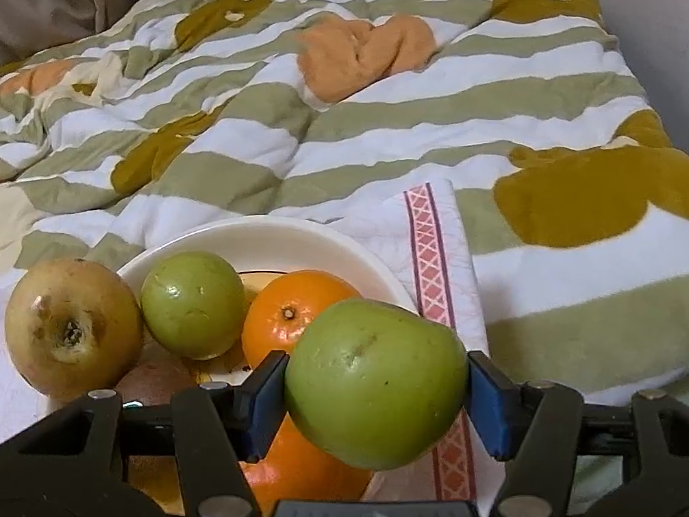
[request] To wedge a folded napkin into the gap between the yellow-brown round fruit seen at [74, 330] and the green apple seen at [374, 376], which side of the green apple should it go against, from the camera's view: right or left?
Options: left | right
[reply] left
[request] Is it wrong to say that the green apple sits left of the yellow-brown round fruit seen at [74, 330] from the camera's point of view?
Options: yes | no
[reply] yes
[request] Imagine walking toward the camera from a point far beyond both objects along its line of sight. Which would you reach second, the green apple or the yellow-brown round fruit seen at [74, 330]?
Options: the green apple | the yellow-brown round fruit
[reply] the green apple
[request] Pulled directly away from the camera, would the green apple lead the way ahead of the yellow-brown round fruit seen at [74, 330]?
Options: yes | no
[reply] no
